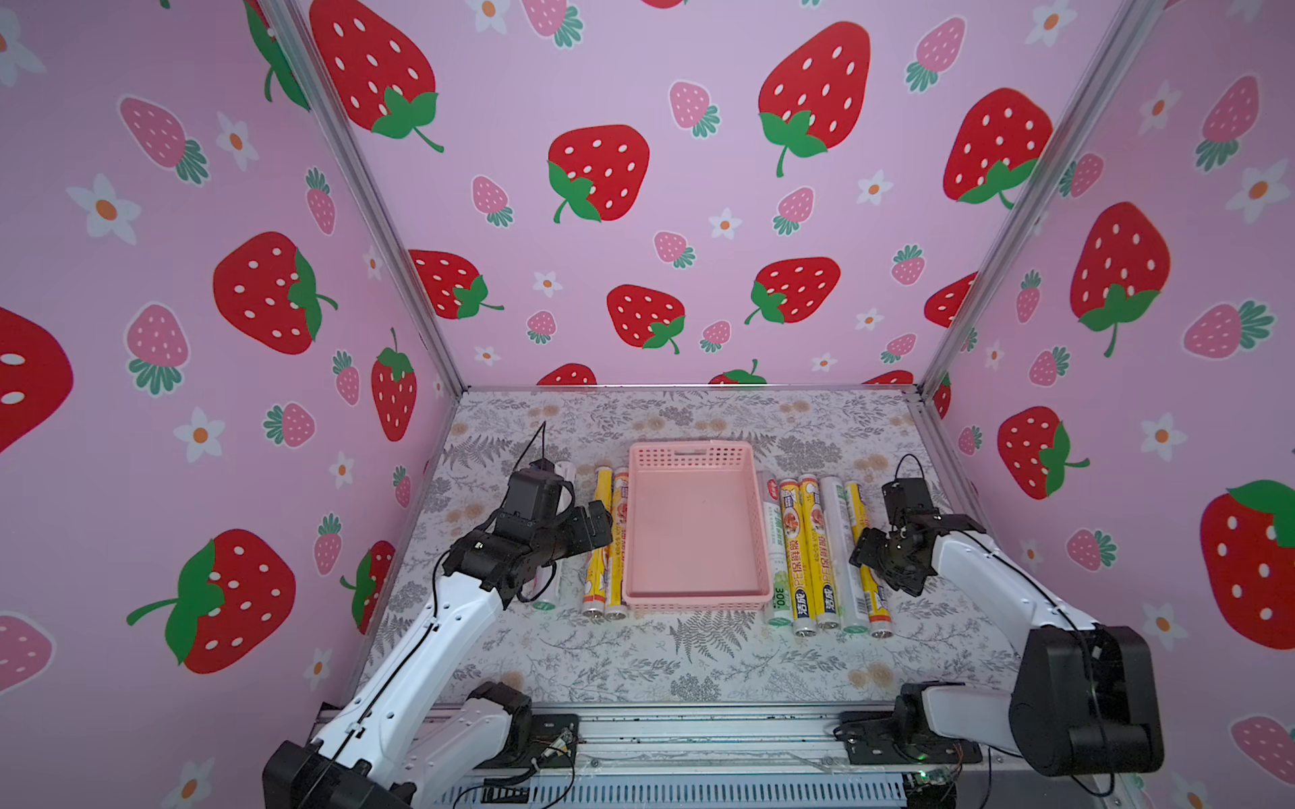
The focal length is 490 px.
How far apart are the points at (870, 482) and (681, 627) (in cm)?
51.7
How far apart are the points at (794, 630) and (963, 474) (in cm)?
59.9
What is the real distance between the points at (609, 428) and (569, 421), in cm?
9.9
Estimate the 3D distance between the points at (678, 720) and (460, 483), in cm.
64.4
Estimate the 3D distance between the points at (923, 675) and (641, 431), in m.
0.719
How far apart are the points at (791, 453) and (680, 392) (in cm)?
31.3
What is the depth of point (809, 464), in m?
1.094
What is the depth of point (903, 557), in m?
0.711
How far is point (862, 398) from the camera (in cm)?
122.4
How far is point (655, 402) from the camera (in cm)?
121.2
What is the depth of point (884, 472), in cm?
107.9
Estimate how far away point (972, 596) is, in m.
0.559
